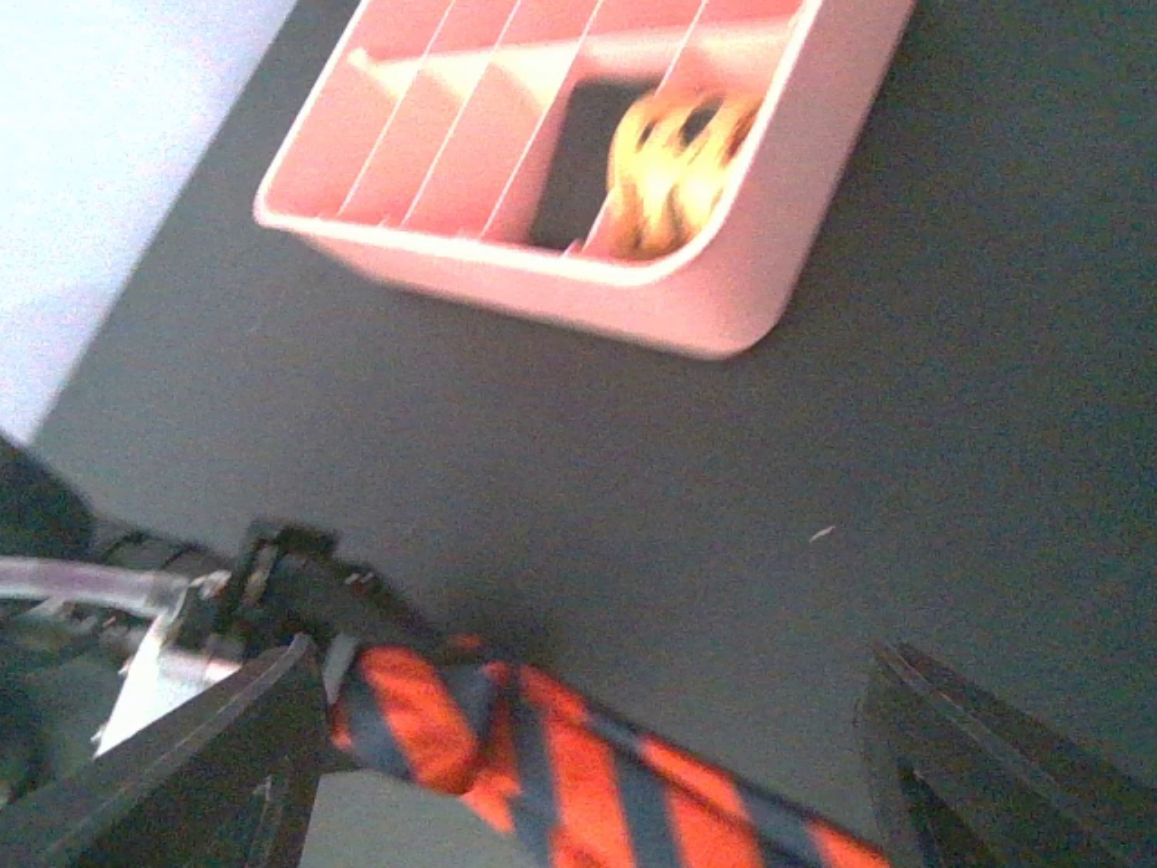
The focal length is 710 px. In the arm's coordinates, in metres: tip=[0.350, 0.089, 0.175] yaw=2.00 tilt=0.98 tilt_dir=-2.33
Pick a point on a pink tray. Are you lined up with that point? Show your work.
Pink tray: at (411, 172)
Spot straight below the gripper: (850, 727)
Offset right in the image ≈ -0.190 m
Offset up in the image ≈ 0.301 m
Image right, in the arm's axes = (cos(yaw), sin(yaw)) = (cos(2.00), sin(2.00)) = (-0.416, 0.909)
Image up, in the arm's axes = (-sin(yaw), cos(yaw)) = (-0.909, -0.416)
Move = offset right × image right + offset up × image up = -0.190 × (-0.416, 0.909) + 0.301 × (-0.909, -0.416) = (-0.195, -0.298) m
New position = tip + move = (0.350, 0.089) + (-0.195, -0.298) = (0.155, -0.209) m
Length of the move = √((-0.195)² + (-0.298)²) = 0.356 m
Lined up (within 0.02 m)? 0.356 ≥ 0.02, so no
